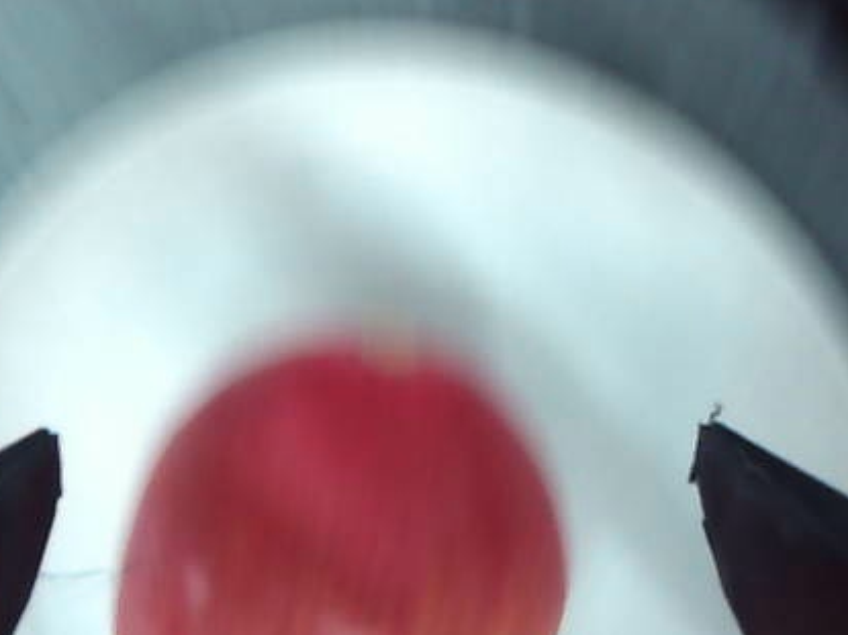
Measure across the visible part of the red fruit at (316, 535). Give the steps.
True span ≈ 8.0 cm
Edges: (131, 535), (558, 535)
Apparent span = 558 - 131 = 427 px
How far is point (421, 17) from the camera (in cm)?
22.2
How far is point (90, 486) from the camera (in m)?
0.21
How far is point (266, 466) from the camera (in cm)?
16.4
